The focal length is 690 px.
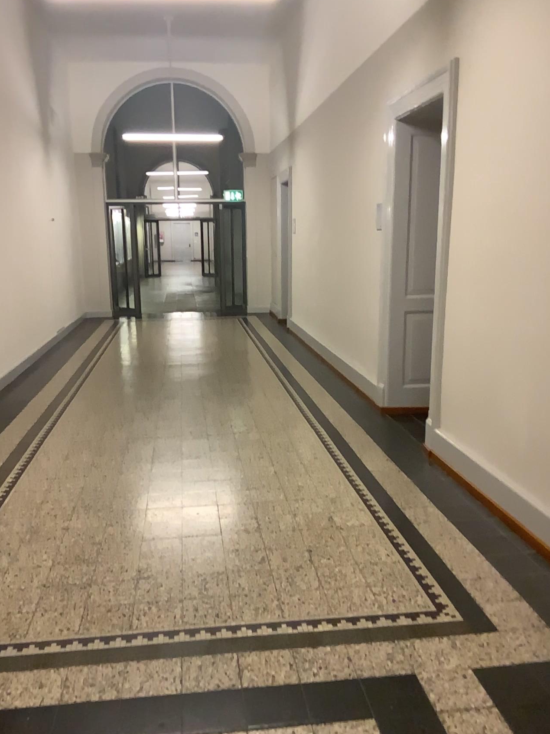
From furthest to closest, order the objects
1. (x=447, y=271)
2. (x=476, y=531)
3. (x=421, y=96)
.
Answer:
1. (x=421, y=96)
2. (x=447, y=271)
3. (x=476, y=531)

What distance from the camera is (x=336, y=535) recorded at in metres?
3.46

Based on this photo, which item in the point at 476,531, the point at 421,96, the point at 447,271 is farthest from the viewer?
the point at 421,96

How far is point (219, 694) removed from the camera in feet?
7.46

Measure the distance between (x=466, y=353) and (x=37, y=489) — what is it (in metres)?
2.69

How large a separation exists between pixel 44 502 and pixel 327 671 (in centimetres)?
211

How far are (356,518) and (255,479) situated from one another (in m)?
0.81

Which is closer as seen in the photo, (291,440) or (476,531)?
(476,531)

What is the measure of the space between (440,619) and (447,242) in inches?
98.8

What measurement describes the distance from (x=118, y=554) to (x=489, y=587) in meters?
1.68

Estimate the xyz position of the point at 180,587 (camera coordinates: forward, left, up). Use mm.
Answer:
(2956, 405, -945)

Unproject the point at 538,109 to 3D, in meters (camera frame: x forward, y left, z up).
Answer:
(3.22, -1.22, 1.20)

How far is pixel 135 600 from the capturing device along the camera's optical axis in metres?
2.85

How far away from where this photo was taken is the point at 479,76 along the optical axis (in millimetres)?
3872

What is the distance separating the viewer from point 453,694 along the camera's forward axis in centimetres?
227

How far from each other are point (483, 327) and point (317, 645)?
6.97 feet

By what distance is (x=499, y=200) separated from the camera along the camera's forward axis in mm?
3670

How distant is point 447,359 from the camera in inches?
176

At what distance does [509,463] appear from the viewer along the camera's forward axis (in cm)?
363

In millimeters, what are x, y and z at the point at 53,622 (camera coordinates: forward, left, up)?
(2678, 864, -999)

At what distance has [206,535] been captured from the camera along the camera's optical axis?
11.4 feet
